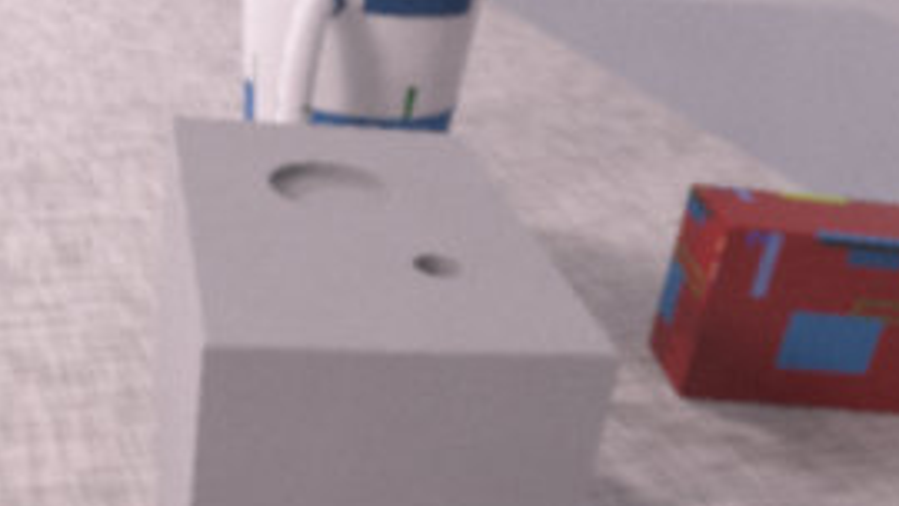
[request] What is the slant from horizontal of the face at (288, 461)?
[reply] 90°
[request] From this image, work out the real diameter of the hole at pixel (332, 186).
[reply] 2.8 centimetres
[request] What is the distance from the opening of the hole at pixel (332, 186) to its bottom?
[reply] 0.3 centimetres
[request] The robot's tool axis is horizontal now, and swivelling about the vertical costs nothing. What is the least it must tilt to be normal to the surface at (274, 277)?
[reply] 90°
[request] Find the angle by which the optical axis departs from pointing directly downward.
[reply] 67°
